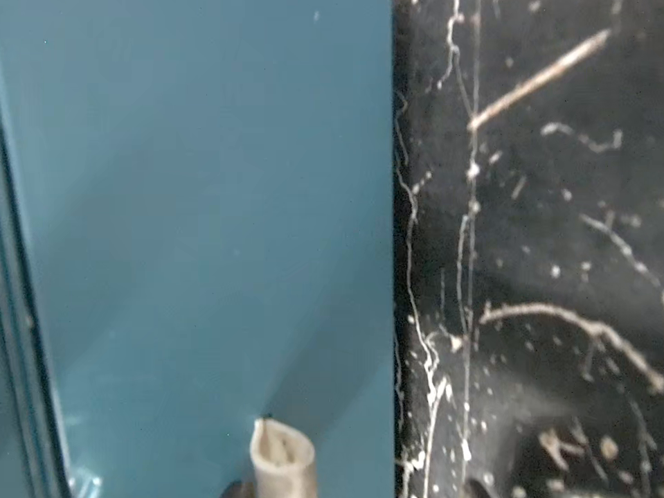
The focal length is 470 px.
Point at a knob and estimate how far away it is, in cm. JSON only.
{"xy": [285, 487], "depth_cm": 8.6}
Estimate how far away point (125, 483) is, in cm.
8.0
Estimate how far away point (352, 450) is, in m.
0.10
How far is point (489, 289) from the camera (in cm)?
9.0
